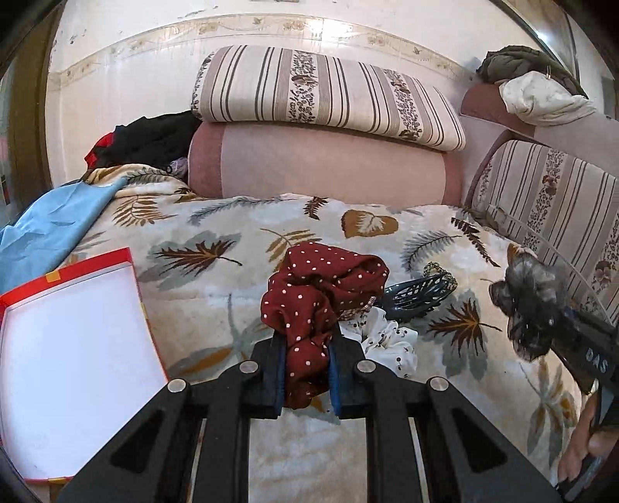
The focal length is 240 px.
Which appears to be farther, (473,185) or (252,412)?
(473,185)

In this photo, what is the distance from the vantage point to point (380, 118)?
0.469 m

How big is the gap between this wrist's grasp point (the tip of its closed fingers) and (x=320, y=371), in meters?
0.045

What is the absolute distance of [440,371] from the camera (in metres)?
0.199

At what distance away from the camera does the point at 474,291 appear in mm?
309

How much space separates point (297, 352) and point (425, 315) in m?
0.238

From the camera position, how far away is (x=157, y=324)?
20.5 centimetres

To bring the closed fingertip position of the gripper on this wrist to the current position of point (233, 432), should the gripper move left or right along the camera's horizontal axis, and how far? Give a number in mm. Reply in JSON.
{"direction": "left", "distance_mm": 19}

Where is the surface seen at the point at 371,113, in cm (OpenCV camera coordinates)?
(14.8, -33.9, 46.4)

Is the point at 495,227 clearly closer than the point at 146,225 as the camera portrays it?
No

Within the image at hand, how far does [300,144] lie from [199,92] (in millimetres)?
280

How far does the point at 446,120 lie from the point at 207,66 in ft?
2.173

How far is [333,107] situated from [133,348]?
553 millimetres

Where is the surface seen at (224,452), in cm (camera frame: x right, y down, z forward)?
(-2.0, 4.7, 4.1)

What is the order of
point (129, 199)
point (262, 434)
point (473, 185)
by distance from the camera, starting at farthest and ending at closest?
point (473, 185) → point (129, 199) → point (262, 434)

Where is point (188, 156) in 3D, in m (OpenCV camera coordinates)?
(-0.317, -0.272, 0.534)

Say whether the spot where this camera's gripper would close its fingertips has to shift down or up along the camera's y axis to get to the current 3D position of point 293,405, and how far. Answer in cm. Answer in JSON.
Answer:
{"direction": "down", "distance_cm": 2.6}

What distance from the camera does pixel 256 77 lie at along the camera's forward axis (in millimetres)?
425

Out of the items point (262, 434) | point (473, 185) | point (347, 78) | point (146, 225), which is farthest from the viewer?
point (473, 185)

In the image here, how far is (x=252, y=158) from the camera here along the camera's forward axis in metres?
0.514

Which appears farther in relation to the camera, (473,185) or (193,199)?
(473,185)

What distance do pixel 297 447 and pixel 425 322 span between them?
20.3 cm

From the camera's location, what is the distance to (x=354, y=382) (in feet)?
0.237

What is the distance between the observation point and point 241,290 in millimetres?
264

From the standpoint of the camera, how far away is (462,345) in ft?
0.752

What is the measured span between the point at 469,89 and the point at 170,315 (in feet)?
3.947

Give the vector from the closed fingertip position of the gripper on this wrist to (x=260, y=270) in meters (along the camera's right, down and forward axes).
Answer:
(-0.060, -0.021, 0.170)
